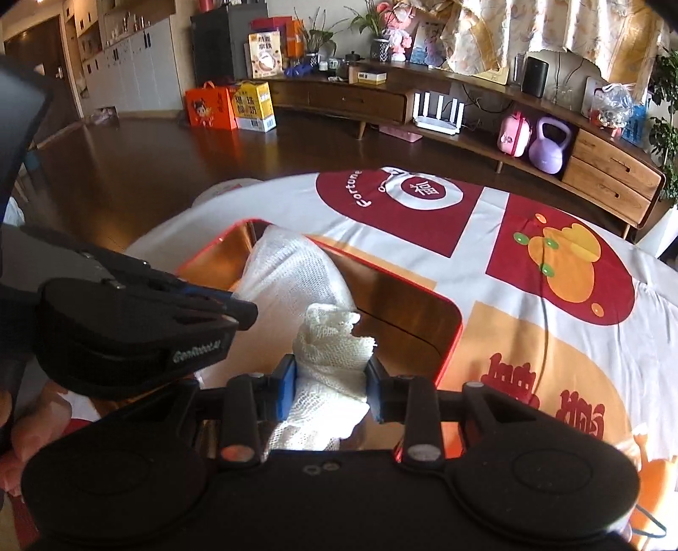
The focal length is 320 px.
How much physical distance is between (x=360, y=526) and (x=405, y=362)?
0.630 feet

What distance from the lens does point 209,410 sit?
0.084 m

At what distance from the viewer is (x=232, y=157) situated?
1594mm

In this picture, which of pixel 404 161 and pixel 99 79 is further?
pixel 99 79

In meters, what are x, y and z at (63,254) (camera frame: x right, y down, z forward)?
(-0.118, -0.015, 0.100)

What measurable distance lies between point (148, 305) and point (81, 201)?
210.6 centimetres

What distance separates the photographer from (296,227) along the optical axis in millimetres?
335

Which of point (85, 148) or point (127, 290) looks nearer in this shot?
point (127, 290)

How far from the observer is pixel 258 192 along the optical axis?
391 mm

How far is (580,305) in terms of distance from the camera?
0.843 ft

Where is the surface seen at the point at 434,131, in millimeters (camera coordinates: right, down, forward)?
(530, -816, 1431)

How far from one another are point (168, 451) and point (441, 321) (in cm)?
17.8

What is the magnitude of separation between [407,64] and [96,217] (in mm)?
1848

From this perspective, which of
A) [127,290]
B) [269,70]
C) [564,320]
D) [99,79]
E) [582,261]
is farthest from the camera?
[99,79]

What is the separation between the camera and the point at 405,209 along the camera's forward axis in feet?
1.179

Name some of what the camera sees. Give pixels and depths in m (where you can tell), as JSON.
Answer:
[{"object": "tin", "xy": [453, 334], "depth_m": 0.179}, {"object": "bunched cream knitted cloth", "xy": [331, 343], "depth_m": 0.136}, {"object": "mesh cloth", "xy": [293, 271]}]

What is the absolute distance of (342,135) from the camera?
1708mm

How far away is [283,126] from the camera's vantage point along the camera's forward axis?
1.843 meters
